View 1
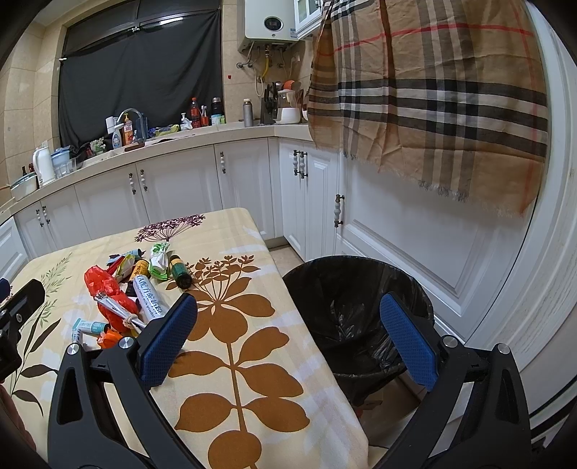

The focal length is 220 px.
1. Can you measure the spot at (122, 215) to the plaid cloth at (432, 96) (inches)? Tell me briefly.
Roughly 54.1 inches in a straight line.
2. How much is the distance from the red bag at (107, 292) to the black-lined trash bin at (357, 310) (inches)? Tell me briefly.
approx 17.6 inches
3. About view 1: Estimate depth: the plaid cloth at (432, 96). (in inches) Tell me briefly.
Roughly 10.7 inches.
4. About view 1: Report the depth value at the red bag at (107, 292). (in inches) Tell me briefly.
7.8 inches, roughly.
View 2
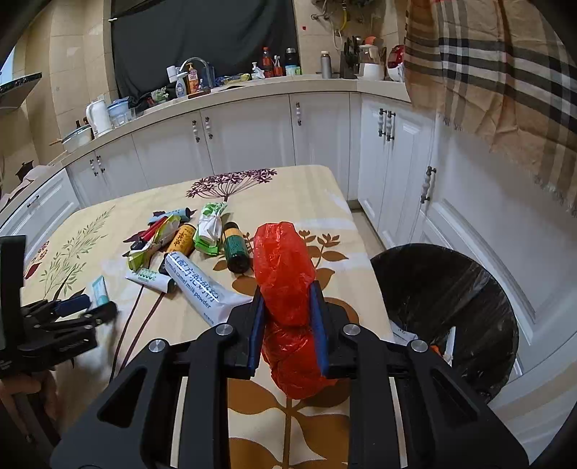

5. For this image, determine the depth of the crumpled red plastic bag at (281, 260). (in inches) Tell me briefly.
That's 4.2 inches.
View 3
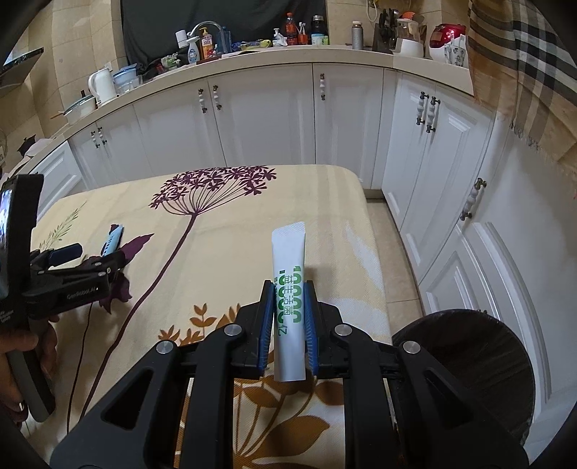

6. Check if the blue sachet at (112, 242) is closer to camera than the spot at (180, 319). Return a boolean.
false
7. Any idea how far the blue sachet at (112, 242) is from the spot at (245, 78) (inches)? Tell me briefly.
They're about 32.6 inches apart.
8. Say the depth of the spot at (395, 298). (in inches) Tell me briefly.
The depth is 29.9 inches.
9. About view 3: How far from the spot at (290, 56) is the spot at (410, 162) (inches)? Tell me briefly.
Around 24.0 inches.
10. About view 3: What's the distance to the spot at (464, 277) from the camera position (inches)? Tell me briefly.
The spot at (464, 277) sits about 16.7 inches away.
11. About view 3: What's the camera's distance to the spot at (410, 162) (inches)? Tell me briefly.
The depth is 28.0 inches.
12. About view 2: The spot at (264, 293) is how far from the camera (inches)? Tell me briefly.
4.1 inches.
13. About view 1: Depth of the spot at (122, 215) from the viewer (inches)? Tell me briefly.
I'd estimate 38.3 inches.
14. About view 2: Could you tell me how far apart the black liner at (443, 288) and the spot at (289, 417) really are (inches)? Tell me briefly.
Best guess: 13.2 inches.
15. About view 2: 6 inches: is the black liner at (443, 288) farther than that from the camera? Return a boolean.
true
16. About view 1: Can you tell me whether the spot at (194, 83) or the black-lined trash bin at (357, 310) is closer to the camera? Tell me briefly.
I'd say the black-lined trash bin at (357, 310).
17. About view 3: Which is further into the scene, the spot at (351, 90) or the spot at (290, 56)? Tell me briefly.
My answer is the spot at (351, 90).
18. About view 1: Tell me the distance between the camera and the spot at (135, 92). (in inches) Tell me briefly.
44.2 inches, roughly.
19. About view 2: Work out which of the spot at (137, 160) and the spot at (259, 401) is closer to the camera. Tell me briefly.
The closer one is the spot at (259, 401).
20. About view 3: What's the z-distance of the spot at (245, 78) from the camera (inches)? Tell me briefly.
I'd estimate 28.8 inches.
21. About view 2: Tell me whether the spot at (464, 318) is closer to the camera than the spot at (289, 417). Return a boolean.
false
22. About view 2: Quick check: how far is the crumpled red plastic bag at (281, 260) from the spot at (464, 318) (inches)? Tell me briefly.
roughly 13.9 inches
